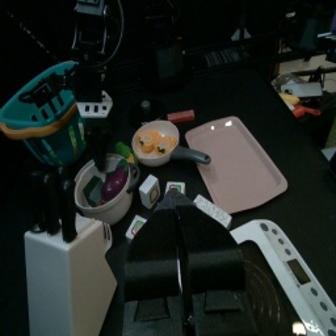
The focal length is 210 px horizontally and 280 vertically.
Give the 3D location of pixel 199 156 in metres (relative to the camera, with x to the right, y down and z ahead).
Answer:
(0.063, -0.020, 0.419)

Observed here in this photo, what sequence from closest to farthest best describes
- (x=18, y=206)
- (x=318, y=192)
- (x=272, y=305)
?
(x=272, y=305) < (x=318, y=192) < (x=18, y=206)

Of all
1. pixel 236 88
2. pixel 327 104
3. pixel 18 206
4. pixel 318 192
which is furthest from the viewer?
pixel 327 104

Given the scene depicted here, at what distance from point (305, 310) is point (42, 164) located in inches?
22.77

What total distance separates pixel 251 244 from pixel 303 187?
0.499 feet

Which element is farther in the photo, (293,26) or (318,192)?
(293,26)

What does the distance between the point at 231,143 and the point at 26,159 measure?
53.3 cm

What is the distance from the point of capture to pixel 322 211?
341 millimetres

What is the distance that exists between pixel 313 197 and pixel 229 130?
0.666 ft

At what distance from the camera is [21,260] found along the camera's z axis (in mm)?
377

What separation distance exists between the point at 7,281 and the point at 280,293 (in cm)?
43.9

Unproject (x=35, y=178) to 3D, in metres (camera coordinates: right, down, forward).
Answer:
(-0.152, 0.007, 0.231)

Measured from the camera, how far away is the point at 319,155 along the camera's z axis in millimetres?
410

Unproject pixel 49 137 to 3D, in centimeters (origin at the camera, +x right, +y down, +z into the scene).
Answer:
(-25.2, -5.2, 43.0)

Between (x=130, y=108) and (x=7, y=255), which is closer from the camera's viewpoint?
(x=7, y=255)

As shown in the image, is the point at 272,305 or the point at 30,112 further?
the point at 30,112

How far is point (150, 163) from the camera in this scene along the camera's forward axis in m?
0.445

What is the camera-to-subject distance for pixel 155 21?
2.020ft

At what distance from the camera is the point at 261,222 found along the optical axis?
32.2 cm

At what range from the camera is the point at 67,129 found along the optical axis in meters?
0.445

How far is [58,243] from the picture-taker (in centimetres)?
22.4

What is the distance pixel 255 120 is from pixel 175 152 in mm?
217

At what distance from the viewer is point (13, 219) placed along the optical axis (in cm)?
43.6
